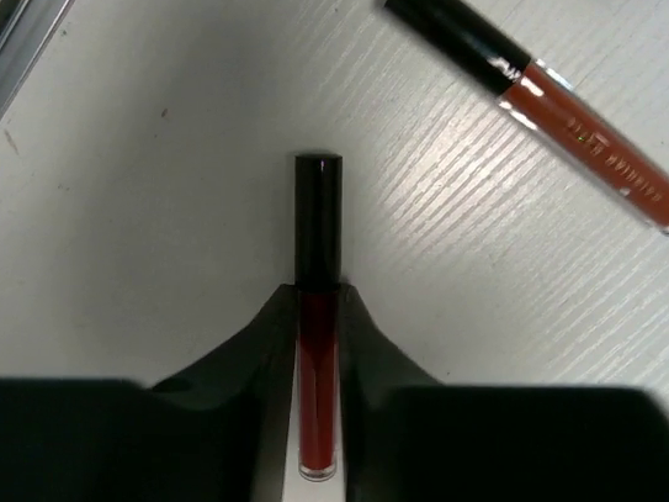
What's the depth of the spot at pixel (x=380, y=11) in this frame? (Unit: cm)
Around 12.7 centimetres.

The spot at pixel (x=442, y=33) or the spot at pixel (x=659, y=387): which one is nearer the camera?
The spot at pixel (x=442, y=33) sits closer.

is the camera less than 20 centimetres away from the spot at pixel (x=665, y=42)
yes

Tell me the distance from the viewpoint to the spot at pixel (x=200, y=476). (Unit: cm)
Depth: 5.4 centimetres.

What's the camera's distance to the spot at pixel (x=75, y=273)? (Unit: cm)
That's 14.9 centimetres.

